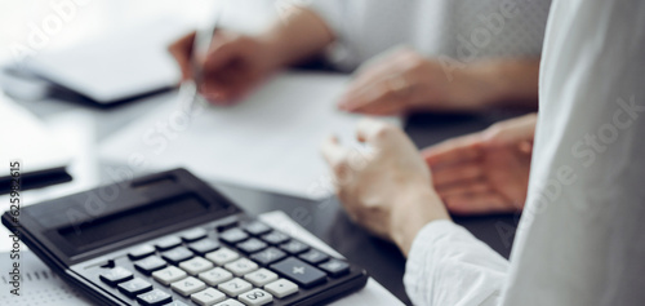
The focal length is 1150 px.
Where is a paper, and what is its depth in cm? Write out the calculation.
Position in the image: (248, 138)
Edge pixels: (101, 151), (354, 125)
Size in the image = √((354 - 101)² + (151 - 125)²) = 254 px
Actual size ≈ 24.4 cm
Depth = focal length × actual size / size in the image = 1150 × 24.4 / 254 = 110.5 cm
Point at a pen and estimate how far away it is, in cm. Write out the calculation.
Position in the image: (195, 65)
Edge pixels: (188, 109), (218, 12)
Size in the image = √((218 - 188)² + (109 - 12)²) = 102 px
Actual size ≈ 10.9 cm
Depth = focal length × actual size / size in the image = 1150 × 10.9 / 102 = 122.9 cm
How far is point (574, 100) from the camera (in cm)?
71.3
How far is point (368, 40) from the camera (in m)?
1.46
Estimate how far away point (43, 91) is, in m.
1.18
